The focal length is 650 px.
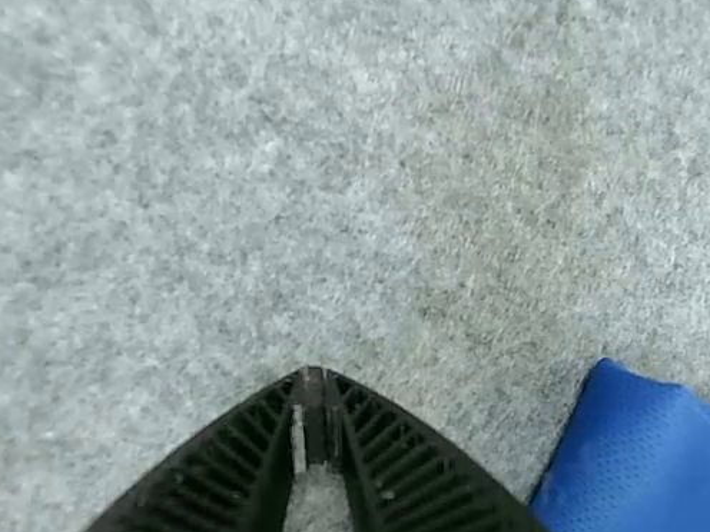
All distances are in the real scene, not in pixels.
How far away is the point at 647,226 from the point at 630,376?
0.037m

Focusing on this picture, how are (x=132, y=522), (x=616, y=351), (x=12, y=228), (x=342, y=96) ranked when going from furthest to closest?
(x=616, y=351) → (x=342, y=96) → (x=12, y=228) → (x=132, y=522)

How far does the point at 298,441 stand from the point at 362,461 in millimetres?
17

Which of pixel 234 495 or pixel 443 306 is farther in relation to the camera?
pixel 443 306

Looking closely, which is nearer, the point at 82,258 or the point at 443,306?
the point at 82,258

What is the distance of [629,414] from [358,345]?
0.200 feet

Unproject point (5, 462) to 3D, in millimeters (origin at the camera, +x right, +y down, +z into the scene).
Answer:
(-58, 33, 107)

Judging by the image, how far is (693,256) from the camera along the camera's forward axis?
0.524 feet

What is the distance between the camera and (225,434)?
104 mm

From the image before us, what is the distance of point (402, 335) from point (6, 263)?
73 mm

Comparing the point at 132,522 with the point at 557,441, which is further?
the point at 557,441

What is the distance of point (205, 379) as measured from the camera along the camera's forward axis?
0.119 metres

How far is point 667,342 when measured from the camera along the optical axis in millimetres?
157

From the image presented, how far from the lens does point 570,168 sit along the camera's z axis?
14.8 cm

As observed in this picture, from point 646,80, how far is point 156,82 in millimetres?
112

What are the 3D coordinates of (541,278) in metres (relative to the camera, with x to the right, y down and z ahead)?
(0.041, 0.003, 0.144)

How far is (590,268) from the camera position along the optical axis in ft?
0.488

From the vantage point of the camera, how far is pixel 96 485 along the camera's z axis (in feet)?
0.367

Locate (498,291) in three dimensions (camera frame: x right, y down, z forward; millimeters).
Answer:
(31, 5, 140)

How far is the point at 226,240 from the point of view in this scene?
0.121 m

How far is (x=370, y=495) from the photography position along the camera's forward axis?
93mm

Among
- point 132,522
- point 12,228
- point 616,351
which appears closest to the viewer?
point 132,522

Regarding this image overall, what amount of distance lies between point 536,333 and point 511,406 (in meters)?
0.017
